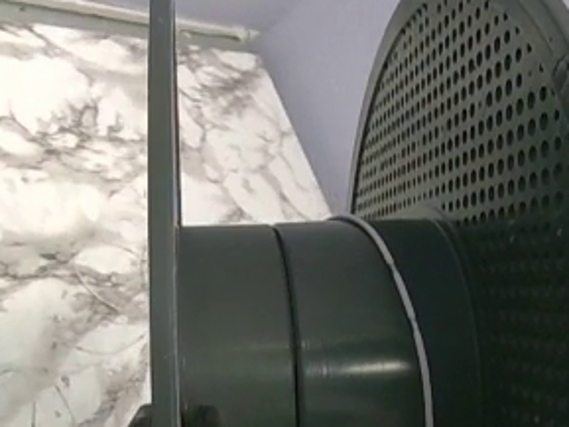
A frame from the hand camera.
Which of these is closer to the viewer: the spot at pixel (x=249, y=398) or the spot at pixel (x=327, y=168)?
the spot at pixel (x=249, y=398)
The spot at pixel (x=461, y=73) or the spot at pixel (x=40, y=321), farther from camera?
the spot at pixel (x=40, y=321)
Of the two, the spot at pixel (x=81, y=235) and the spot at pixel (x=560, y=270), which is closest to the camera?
the spot at pixel (x=560, y=270)
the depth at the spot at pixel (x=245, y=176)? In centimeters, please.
79.7 centimetres
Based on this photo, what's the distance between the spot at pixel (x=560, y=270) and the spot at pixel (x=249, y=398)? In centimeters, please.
6.2 centimetres
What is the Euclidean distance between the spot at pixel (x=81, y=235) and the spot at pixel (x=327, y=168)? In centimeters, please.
43.3 centimetres
